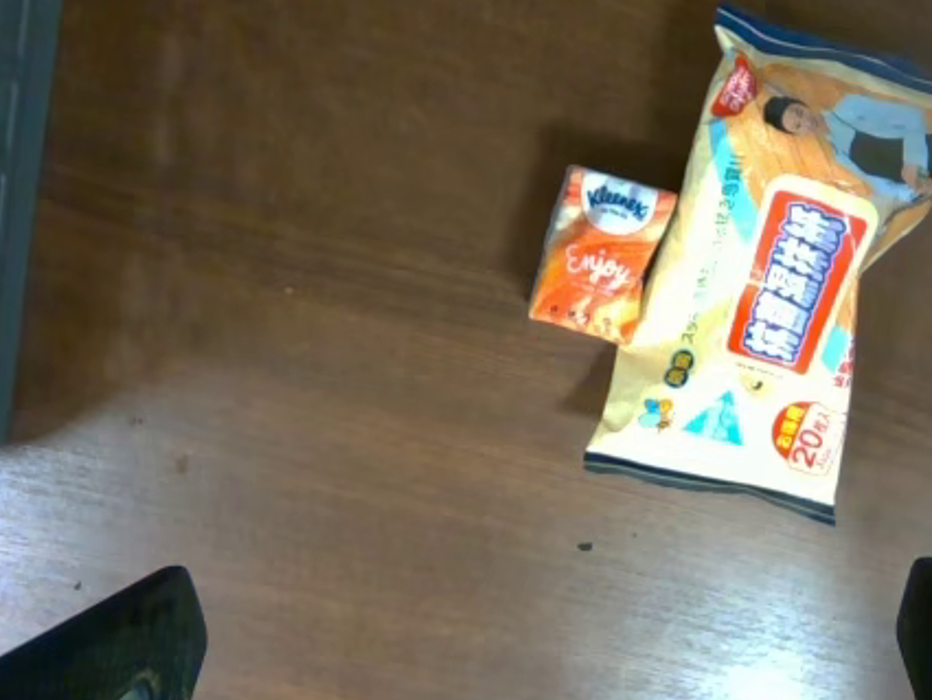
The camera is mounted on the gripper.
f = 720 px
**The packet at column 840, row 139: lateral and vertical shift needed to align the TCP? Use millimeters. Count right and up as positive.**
130, 16

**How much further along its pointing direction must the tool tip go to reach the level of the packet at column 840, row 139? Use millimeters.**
265

